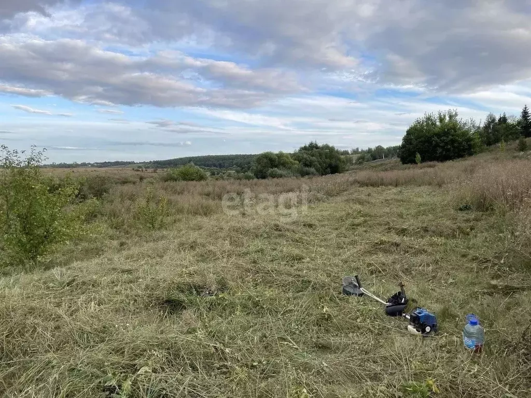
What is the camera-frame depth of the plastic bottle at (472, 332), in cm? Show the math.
Edge pixels: (473, 314), (473, 351)
Actual size across the view ≈ 29.2 cm
Apparent size = 351 - 314 = 37 px
Focal length ≈ 320 px
Depth = focal length * actual size / apparent size = 320 * 29.2 / 37 = 252.5 cm
